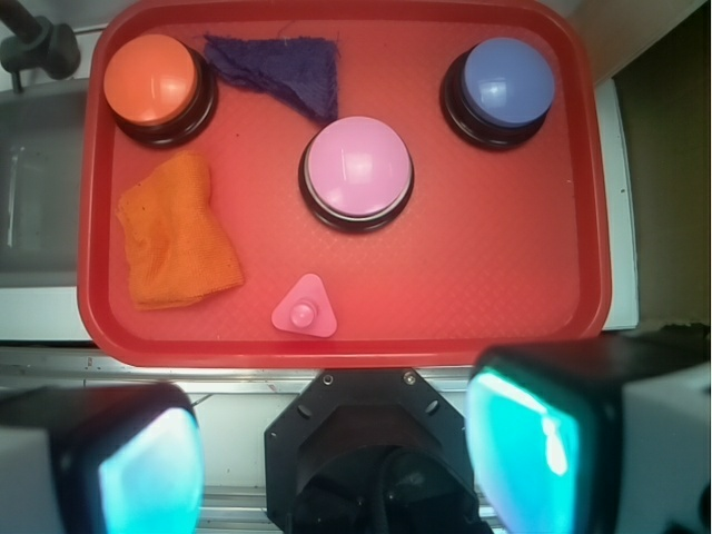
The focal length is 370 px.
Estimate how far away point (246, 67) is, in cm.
27.3
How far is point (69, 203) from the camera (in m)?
0.28
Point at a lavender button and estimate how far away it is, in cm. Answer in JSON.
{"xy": [506, 81], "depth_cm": 26.0}
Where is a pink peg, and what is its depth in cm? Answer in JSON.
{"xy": [304, 308], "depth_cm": 26.8}
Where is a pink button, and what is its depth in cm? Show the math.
Location: (357, 167)
Edge pixels: (303, 169), (412, 169)
Size in the image = 412 - 303 = 109 px
Real size ≈ 7.7 cm
Distance = focal length * real size / size in the image = 370 * 7.7 / 109 = 26.1 cm
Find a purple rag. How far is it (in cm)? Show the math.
Location: (284, 67)
Edge pixels: (223, 78), (337, 81)
Size in the image = sqrt((337 - 223)^2 + (81 - 78)^2) = 114 px
Real size ≈ 9.1 cm
Distance = focal length * real size / size in the image = 370 * 9.1 / 114 = 29.5 cm
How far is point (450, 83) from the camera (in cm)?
27.7
